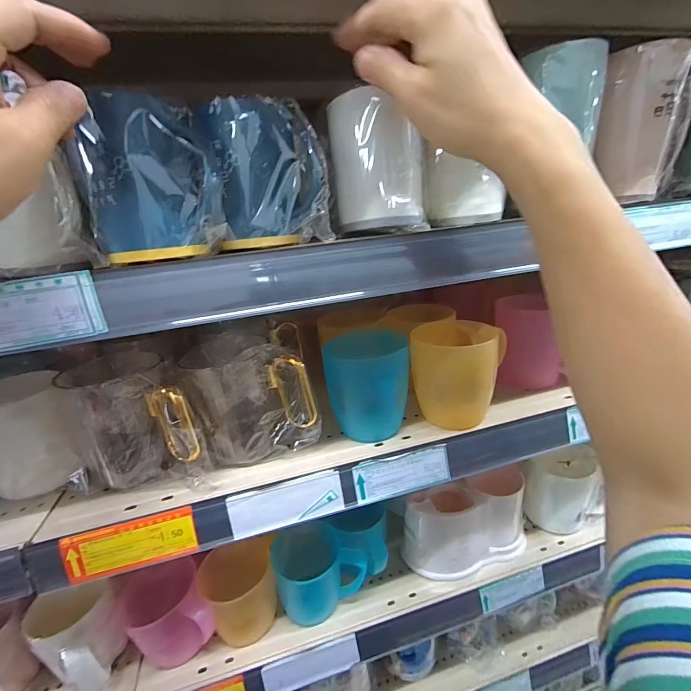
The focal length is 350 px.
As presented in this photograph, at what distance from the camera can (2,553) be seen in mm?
275

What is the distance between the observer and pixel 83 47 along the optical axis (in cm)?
18.7

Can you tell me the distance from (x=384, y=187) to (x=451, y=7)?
11.8 cm

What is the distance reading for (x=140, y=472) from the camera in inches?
12.63

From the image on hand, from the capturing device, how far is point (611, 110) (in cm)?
35.5

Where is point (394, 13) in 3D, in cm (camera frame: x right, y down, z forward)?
(2.7, -18.5, 19.5)

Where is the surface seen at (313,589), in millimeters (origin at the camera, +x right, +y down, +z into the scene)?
(-40, 306, 440)

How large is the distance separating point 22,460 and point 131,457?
9.3 centimetres

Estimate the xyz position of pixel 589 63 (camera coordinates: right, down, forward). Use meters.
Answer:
(0.212, -0.244, 0.304)

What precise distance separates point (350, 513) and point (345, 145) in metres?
0.431

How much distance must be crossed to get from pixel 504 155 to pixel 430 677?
78.1cm

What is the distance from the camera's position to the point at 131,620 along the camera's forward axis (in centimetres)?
42.2

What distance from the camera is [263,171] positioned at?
273 mm

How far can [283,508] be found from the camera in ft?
1.047

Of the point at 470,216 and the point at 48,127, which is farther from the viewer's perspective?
the point at 470,216

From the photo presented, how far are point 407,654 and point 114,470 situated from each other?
0.587 m

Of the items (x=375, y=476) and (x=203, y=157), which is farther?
(x=375, y=476)

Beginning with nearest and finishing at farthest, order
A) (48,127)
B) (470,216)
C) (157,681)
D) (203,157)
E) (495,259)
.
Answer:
(48,127) < (203,157) < (495,259) < (470,216) < (157,681)

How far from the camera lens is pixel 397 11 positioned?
0.193 meters

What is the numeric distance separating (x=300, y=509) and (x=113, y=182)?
0.298m

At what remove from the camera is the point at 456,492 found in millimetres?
475

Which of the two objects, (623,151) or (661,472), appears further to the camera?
(623,151)

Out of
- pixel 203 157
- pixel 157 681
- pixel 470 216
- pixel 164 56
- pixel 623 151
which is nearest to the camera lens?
pixel 203 157
